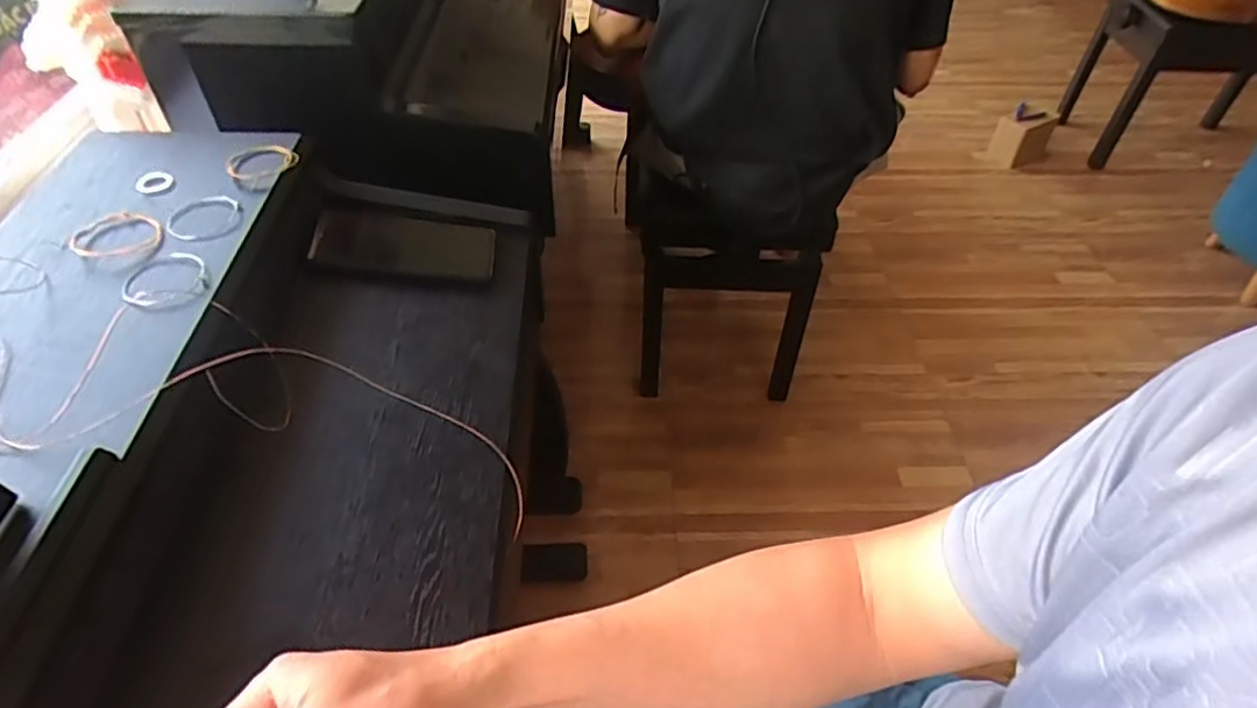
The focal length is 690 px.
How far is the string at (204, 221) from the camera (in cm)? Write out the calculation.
Endpoints: (165, 226), (243, 212)
Real size ~ 6.2 cm
Apparent size = sqrt((243 - 165)**2 + (226 - 212)**2) = 79 px
Depth = focal length * real size / apparent size = 690 * 6.2 / 79 = 54.2 cm
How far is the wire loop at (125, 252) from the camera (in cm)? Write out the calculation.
Endpoints: (78, 257), (159, 221)
Real size ~ 6.7 cm
Apparent size = sqrt((159 - 78)**2 + (257 - 221)**2) = 89 px
Depth = focal length * real size / apparent size = 690 * 6.7 / 89 = 51.9 cm
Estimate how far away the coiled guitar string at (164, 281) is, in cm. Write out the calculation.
Endpoints: (120, 294), (209, 273)
Real size ~ 6.6 cm
Apparent size = sqrt((209 - 120)**2 + (294 - 273)**2) = 91 px
Depth = focal length * real size / apparent size = 690 * 6.6 / 91 = 50.0 cm
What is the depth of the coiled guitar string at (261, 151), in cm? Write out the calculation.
Endpoints: (226, 167), (299, 156)
Real size ~ 6.4 cm
Apparent size = sqrt((299 - 226)**2 + (167 - 156)**2) = 74 px
Depth = focal length * real size / apparent size = 690 * 6.4 / 74 = 59.7 cm
